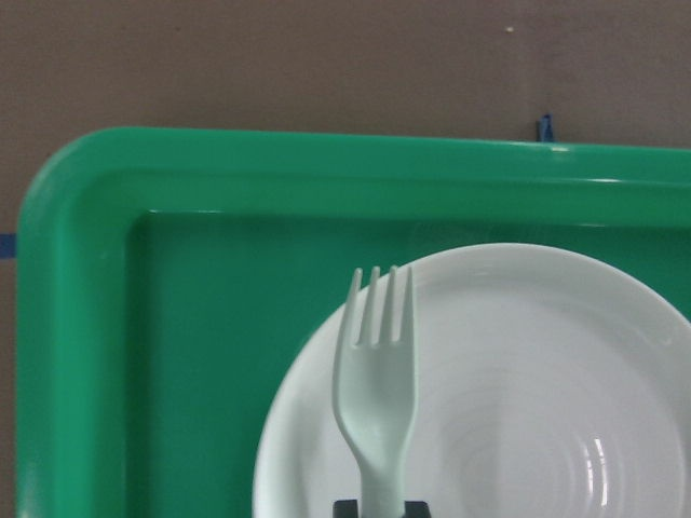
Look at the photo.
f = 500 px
can see the fork	true
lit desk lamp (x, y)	lit desk lamp not visible
point (x=230, y=163) camera distance	169 millimetres
shallower of point (x=83, y=204) and point (x=220, y=80)	point (x=83, y=204)
